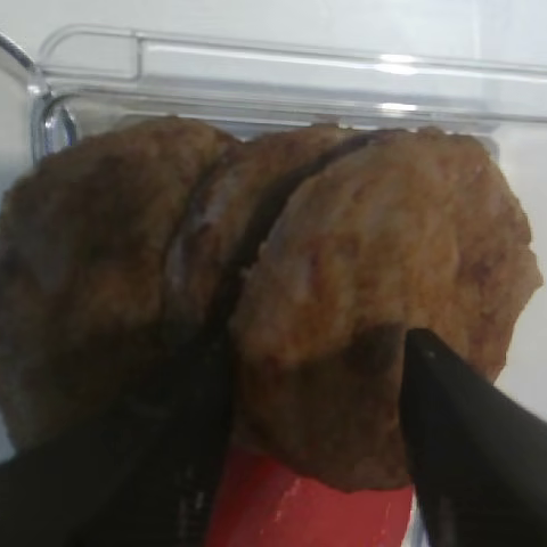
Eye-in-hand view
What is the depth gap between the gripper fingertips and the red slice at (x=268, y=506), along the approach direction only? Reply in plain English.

The remaining forward travel before the fingers are even with the red slice at (x=268, y=506) is 1.6 cm.

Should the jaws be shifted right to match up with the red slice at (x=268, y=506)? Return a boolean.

false

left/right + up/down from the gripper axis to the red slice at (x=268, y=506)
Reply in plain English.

Aligning the claw with the red slice at (x=268, y=506) in the end effector's frame takes 1.4 cm left and 5.5 cm down.

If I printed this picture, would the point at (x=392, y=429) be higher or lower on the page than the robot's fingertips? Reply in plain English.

The point at (x=392, y=429) is lower in the picture.

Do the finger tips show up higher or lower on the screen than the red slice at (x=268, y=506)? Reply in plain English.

In the 2D image, the finger tips appear higher than the red slice at (x=268, y=506).

